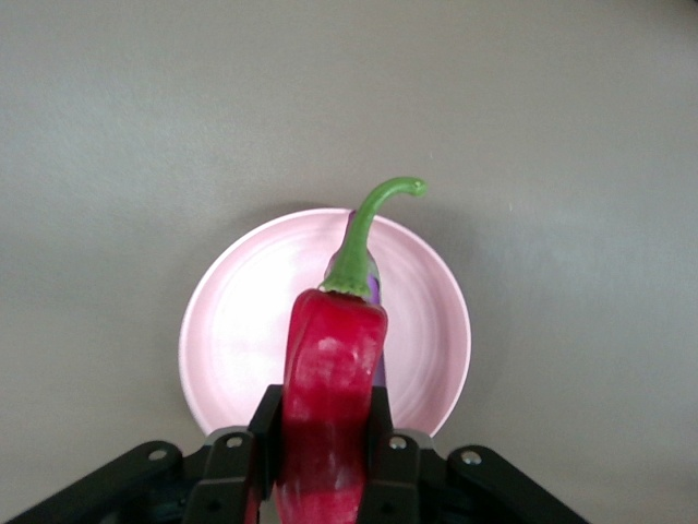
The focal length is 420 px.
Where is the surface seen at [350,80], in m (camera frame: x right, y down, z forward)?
(-0.001, -0.126, 0.286)

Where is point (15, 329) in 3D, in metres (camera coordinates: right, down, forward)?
(-0.226, 0.042, 0.282)

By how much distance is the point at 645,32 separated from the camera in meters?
0.309

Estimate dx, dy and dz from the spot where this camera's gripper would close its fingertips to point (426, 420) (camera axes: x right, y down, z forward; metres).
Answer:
(0.066, 0.052, 0.148)

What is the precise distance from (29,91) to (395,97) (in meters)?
0.232

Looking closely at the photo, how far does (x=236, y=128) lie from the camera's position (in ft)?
0.920

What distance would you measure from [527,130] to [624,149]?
8.2 centimetres

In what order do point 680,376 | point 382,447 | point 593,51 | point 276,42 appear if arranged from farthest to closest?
point 680,376
point 593,51
point 276,42
point 382,447

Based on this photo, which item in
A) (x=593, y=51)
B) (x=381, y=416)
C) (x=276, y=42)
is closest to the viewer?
(x=381, y=416)

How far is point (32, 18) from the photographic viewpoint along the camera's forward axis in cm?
25.5

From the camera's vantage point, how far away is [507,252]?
0.321m

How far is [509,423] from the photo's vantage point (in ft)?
1.133

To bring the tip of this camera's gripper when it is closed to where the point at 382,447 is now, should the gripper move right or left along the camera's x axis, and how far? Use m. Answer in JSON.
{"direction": "right", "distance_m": 0.018}

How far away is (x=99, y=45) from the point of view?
262mm

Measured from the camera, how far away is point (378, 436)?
125 millimetres

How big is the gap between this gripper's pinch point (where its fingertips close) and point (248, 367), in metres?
0.149

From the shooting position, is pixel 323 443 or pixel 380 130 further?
pixel 380 130

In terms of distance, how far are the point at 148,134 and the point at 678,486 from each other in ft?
1.725

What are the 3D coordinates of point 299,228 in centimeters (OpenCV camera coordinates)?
(-3.5, -2.5, 28.0)

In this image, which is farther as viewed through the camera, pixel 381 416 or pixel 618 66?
pixel 618 66

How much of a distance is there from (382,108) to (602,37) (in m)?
0.172

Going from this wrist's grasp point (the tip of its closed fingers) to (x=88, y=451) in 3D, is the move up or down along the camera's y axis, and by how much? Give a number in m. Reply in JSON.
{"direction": "down", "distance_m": 0.071}

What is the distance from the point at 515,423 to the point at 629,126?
9.83 inches

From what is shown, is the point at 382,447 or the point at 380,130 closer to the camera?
the point at 382,447

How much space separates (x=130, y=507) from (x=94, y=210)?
0.768ft

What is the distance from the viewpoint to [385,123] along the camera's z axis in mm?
294

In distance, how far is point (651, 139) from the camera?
1.061ft
